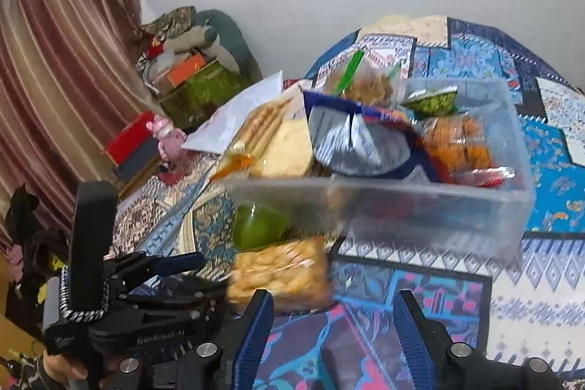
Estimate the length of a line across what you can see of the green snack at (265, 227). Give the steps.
Real span ≈ 5.4 cm
Edge pixels: (232, 227), (291, 227)
Apparent span = 291 − 232 = 59 px
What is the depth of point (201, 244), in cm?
30.1
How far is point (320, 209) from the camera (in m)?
0.212
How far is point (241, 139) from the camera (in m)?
0.222
